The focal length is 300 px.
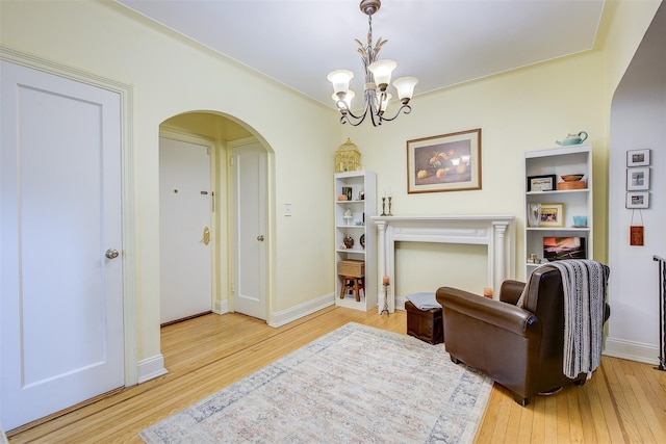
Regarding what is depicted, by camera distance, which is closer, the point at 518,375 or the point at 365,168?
the point at 518,375

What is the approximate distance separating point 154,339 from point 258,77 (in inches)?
104

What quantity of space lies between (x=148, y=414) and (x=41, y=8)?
2547 mm

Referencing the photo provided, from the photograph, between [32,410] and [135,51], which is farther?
[135,51]

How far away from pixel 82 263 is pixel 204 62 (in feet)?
6.21

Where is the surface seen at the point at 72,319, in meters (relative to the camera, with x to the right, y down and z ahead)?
(-1.69, 0.63, 1.95)

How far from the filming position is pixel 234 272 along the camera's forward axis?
12.8ft

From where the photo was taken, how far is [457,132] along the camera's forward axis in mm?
3492

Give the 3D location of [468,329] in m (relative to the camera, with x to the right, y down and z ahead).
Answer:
(0.99, 0.78, 2.20)

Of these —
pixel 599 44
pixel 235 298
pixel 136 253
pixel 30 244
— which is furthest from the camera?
pixel 235 298

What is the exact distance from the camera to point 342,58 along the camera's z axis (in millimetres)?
2838

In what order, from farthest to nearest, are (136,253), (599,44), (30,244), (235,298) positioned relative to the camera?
(235,298), (599,44), (136,253), (30,244)

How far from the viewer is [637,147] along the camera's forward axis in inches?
95.8

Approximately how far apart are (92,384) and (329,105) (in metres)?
3.70

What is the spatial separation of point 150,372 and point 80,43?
2353mm

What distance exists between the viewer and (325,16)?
7.34ft

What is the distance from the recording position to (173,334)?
3.16 m

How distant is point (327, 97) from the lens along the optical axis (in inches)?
149

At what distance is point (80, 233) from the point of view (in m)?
1.98

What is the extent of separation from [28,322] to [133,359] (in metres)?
0.68

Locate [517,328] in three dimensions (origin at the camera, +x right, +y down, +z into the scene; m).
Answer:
(1.11, 0.64, 1.81)

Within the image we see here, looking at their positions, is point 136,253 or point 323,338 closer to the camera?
point 136,253

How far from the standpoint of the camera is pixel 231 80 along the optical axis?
9.50ft
